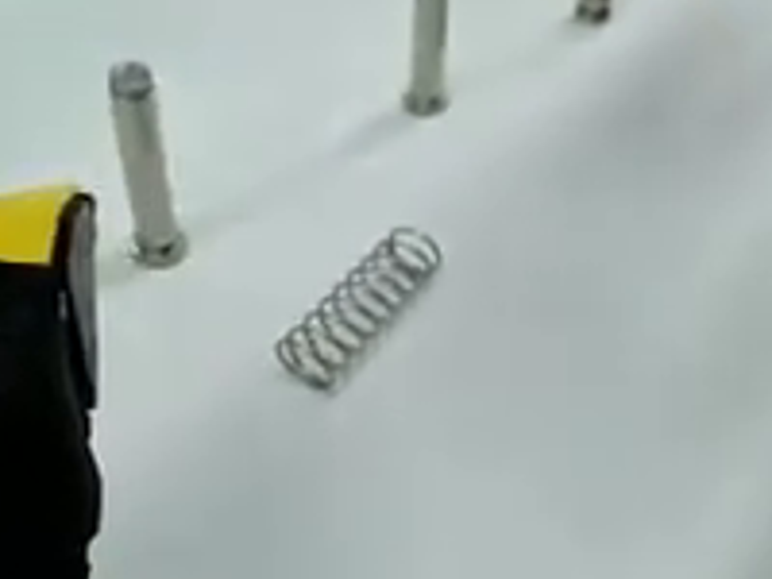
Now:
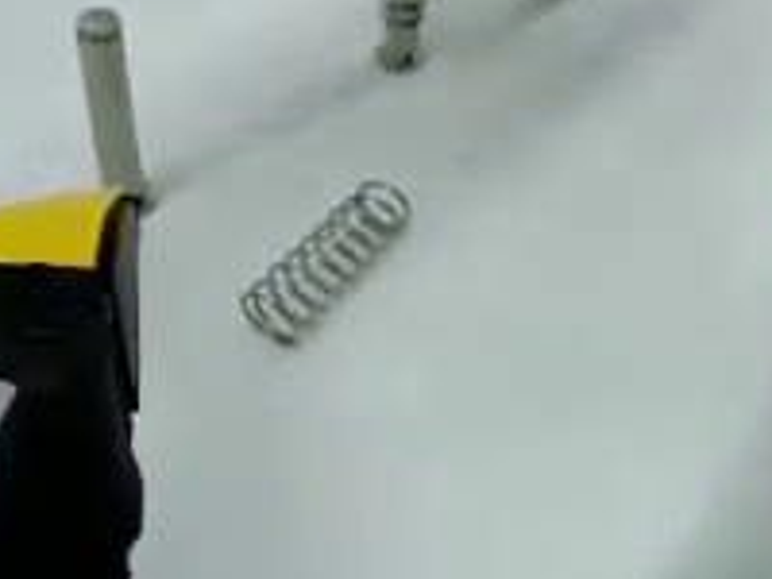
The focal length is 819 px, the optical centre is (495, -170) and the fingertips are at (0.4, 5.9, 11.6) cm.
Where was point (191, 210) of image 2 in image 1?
[221, 259]
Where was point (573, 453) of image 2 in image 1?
[608, 486]
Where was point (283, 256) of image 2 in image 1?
[316, 304]
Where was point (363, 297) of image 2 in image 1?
[396, 340]
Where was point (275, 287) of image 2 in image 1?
[310, 334]
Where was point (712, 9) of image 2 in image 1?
[739, 39]
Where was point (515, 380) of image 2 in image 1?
[548, 417]
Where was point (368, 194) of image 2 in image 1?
[398, 240]
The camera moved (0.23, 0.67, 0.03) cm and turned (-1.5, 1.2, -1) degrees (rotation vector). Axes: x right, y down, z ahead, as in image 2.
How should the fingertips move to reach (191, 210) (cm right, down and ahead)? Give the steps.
In image 1: (221, 259)
Lens distortion: too large to triangulate
Depth by eye ≈ 19.2 cm
Right of the camera ≈ -8.2 cm
Down from the camera ≈ 10.2 cm
From the fingertips = (right, down, depth) - fingertips = (-8.2, 10.2, 19.2) - (0.4, 5.9, 11.6) = (-8.6, 4.3, 7.6) cm
Is that point where the fingertips would close? no
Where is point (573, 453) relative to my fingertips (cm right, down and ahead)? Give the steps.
In image 1: (608, 486)
Lens distortion: too large to triangulate
Depth by eye ≈ 13.2 cm
Right of the camera ≈ 1.6 cm
Down from the camera ≈ 12.8 cm
From the fingertips = (right, down, depth) - fingertips = (1.6, 12.8, 13.2) - (0.4, 5.9, 11.6) = (1.2, 6.9, 1.6) cm
Is that point where the fingertips would close? no
